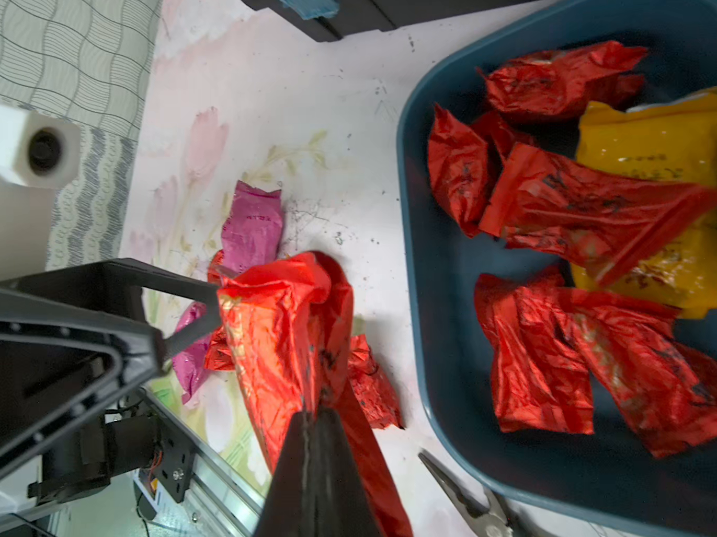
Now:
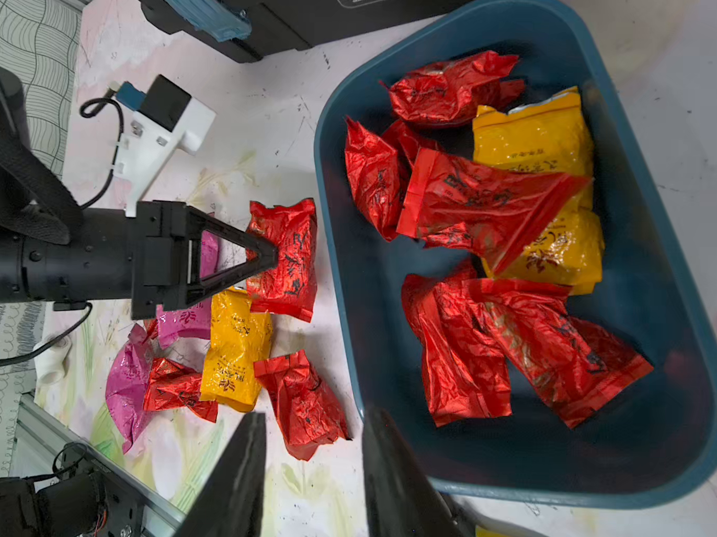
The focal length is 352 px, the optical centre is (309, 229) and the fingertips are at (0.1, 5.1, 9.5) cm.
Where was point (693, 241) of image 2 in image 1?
out of view
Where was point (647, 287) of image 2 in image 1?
out of view
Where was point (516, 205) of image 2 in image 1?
[631, 214]
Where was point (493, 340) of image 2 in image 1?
[577, 354]
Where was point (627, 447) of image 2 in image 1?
out of view
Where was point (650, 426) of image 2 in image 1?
out of view
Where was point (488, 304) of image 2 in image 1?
[579, 315]
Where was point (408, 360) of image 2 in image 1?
[475, 360]
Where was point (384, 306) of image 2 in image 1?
[454, 303]
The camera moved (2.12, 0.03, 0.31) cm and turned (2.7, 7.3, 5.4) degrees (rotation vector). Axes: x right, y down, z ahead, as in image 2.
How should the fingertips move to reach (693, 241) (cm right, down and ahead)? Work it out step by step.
Same point in image 1: out of view, so can't triangulate
Depth ≈ 19.1 cm
Right of the camera = (x - centre x) · depth / focal length = (693 - 309) · 19.1 / 352 = 20.8 cm
Down from the camera = (y - centre y) · depth / focal length = (241 - 229) · 19.1 / 352 = 0.7 cm
Offset = (right, down, depth) - fingertips = (20.8, 0.7, 19.1) - (0.1, 5.1, 9.5) = (20.7, -4.4, 9.6) cm
Would closing now pinch that exact spot? no
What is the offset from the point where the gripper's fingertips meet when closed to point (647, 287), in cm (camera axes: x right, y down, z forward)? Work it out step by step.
Same point in image 1: out of view, so can't triangulate
Depth ≈ 17.5 cm
Right of the camera ≈ 16.9 cm
Down from the camera ≈ 2.7 cm
Offset = (right, down, depth) - fingertips = (16.9, 2.7, 17.5) - (0.1, 5.1, 9.5) = (16.8, -2.4, 8.0) cm
Would closing now pinch that exact spot? no
